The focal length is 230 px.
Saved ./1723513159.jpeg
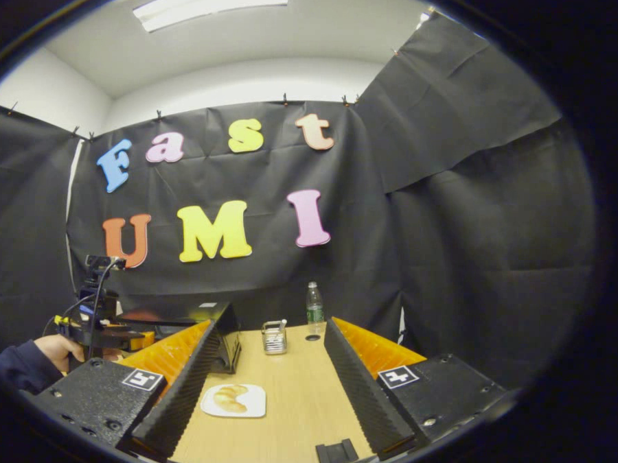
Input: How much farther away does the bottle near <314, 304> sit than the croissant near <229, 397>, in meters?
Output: 0.427 metres.
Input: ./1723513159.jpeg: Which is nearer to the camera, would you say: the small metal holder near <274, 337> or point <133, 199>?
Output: The small metal holder near <274, 337>.
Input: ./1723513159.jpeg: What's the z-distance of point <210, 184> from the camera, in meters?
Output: 1.013 metres.
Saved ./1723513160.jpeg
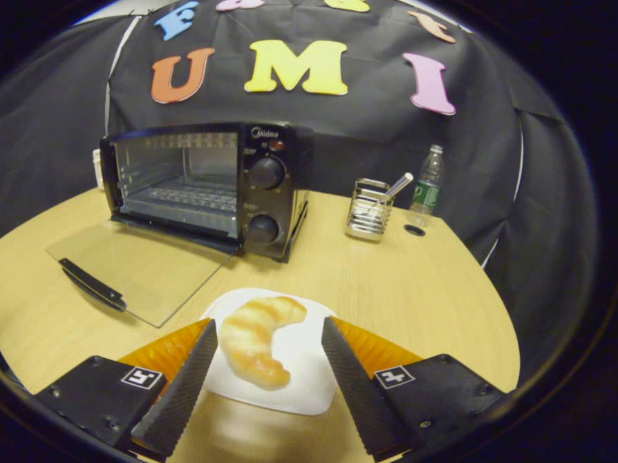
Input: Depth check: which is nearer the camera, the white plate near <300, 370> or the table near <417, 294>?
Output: The white plate.
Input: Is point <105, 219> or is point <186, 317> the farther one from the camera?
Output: Point <105, 219>.
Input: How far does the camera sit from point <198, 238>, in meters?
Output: 0.278 metres.
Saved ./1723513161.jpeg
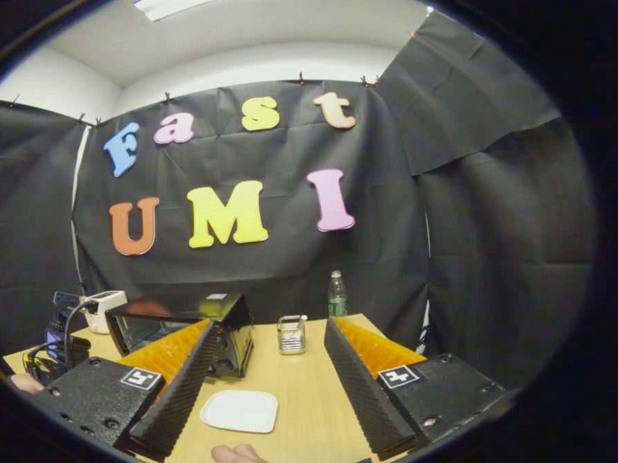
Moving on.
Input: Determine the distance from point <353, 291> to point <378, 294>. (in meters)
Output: 0.114 metres.
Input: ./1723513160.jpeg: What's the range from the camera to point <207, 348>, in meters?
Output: 0.107 metres.
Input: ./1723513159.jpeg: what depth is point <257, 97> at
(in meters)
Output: 1.210 metres.
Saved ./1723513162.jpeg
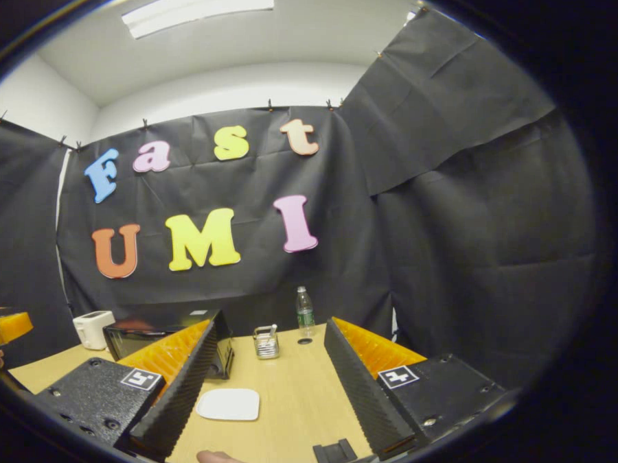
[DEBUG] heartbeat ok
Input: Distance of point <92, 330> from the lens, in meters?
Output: 0.436 metres.
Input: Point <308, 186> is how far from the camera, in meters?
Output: 1.091 metres.
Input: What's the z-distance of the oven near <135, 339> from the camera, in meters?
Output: 0.364 metres.
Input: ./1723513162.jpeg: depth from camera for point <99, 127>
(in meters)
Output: 1.129 metres.
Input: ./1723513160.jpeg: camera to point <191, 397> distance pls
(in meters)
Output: 0.065 metres.
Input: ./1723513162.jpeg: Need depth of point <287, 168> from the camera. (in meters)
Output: 1.113 metres.
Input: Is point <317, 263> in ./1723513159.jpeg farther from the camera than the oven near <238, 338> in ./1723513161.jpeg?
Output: Yes.
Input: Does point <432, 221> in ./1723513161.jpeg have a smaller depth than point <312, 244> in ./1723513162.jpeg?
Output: Yes.
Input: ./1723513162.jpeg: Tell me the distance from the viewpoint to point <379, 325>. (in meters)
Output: 0.972 metres.
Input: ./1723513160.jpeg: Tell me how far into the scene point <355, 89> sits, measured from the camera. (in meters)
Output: 0.559 metres.
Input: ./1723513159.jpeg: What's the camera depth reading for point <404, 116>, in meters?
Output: 0.817 metres.
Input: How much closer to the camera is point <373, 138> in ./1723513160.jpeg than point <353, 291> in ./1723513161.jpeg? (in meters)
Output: 0.263 metres.
